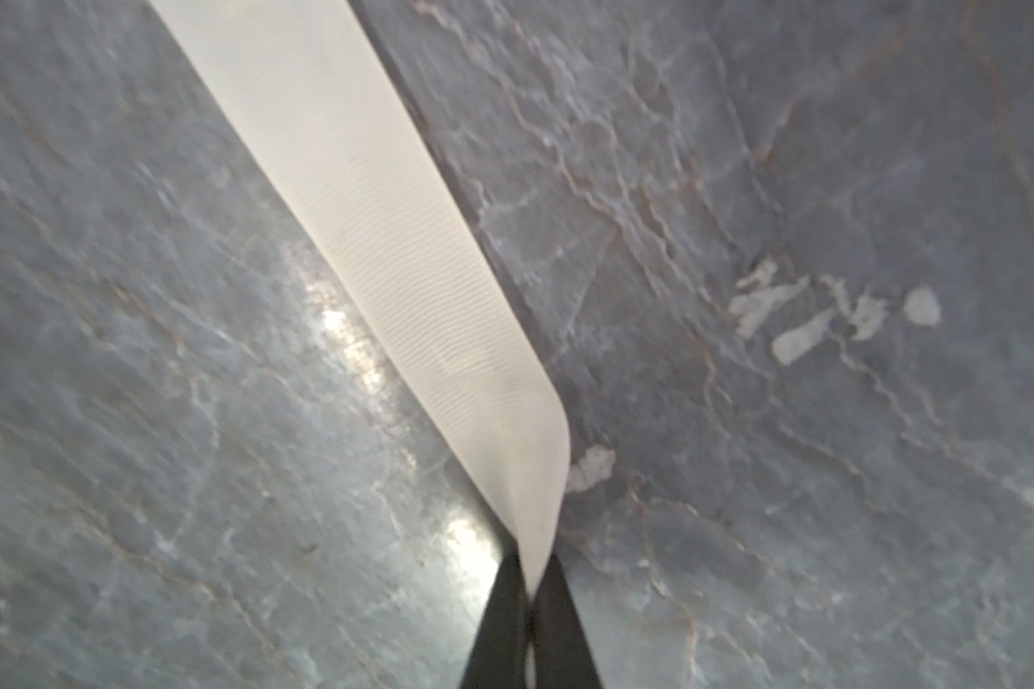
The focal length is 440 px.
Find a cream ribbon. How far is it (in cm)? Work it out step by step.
Pixel: (361, 172)
Endpoints: (331, 267), (449, 191)
Size in pixels = √((449 − 331)² + (267 − 191)²) = 140 px
Actual size ≈ 2.5 cm
Depth = focal length × actual size / size in pixels = 440 × 2.5 / 140 = 7.9 cm
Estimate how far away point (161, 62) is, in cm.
7.0
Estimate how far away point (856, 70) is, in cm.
6.9
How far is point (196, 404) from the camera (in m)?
0.087
